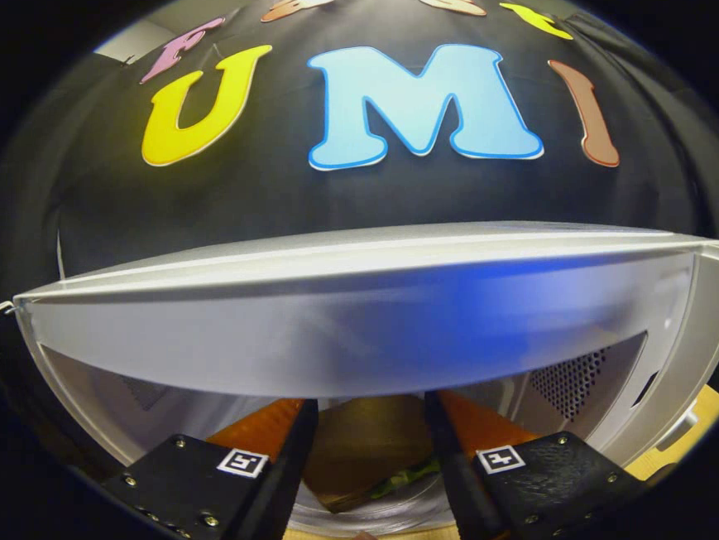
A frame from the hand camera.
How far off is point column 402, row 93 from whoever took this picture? 32.0 centimetres.
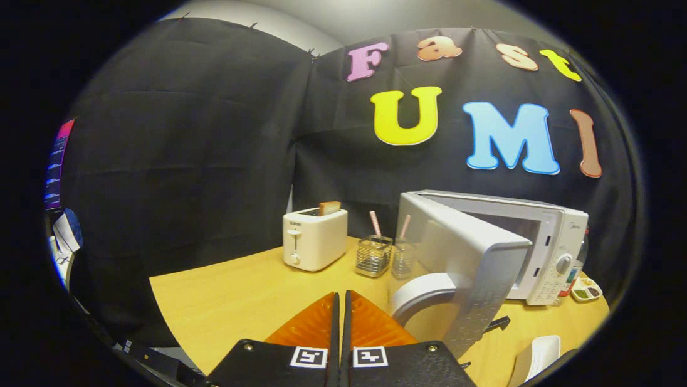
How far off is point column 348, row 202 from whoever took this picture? 90.0 centimetres.
